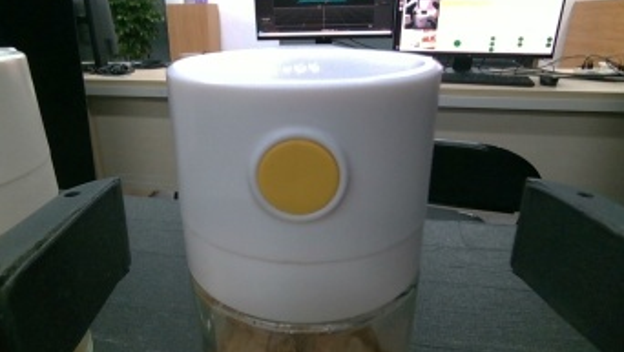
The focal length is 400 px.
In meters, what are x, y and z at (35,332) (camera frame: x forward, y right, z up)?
(0.059, -0.043, -0.025)

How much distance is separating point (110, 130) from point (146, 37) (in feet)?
9.92

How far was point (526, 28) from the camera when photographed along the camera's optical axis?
4.993ft

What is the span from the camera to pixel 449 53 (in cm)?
159.7

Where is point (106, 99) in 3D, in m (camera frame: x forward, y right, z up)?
(1.568, -0.850, 0.317)

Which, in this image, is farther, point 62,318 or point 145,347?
point 145,347

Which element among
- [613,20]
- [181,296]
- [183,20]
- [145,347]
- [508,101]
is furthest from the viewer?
[183,20]

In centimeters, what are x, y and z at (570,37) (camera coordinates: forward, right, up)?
(373.0, 234.7, 126.9)

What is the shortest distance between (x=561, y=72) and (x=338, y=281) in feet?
6.12

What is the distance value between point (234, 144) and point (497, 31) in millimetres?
1727

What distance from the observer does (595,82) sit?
4.854 ft

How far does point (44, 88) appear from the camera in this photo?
4.013 ft

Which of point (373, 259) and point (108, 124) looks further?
point (108, 124)

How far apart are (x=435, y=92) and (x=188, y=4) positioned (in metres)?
4.59

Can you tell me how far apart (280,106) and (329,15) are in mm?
1748

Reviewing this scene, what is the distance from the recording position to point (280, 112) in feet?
0.21

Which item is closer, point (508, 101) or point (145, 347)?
point (145, 347)

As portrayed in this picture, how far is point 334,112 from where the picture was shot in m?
0.06

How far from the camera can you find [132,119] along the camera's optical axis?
1588 millimetres

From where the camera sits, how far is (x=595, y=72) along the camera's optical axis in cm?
160.8

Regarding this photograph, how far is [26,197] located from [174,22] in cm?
461.8

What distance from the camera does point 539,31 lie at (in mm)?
1521

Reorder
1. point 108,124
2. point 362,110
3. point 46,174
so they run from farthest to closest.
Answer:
point 108,124 > point 46,174 > point 362,110
